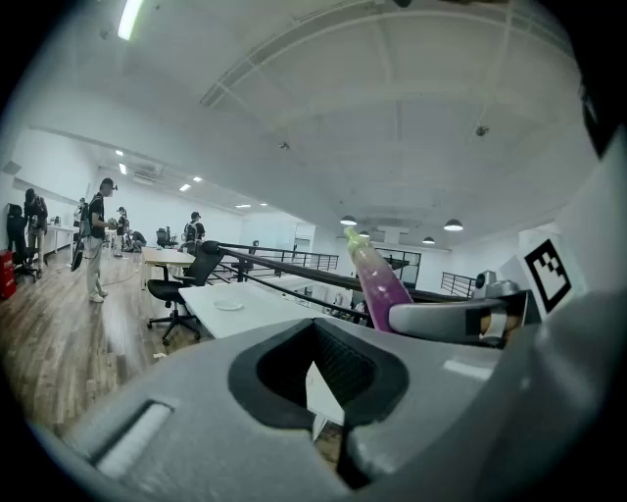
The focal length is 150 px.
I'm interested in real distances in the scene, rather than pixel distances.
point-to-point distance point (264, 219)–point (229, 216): 5.8 ft
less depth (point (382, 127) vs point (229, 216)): Point (382, 127)
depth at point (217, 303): 2.5 ft
